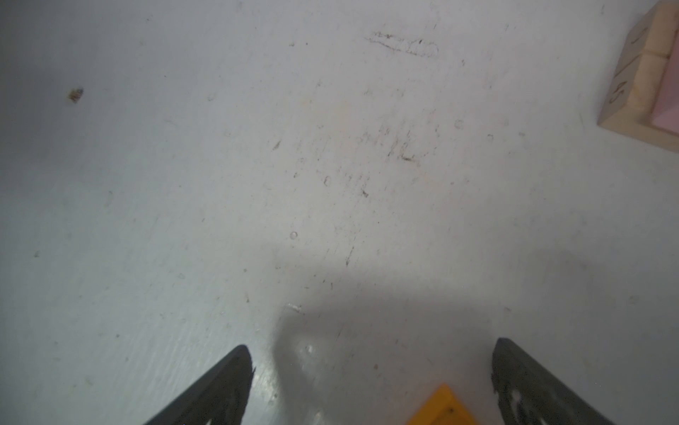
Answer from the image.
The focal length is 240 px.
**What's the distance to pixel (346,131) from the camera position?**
The depth is 12.2 centimeters.

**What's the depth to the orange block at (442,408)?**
About 8.8 centimeters from the camera.

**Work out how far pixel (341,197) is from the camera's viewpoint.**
The camera is 11.5 centimeters from pixel (341,197).

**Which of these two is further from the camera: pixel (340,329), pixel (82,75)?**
Pixel (82,75) is deeper.

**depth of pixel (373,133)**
I'd estimate 12.0 centimeters.

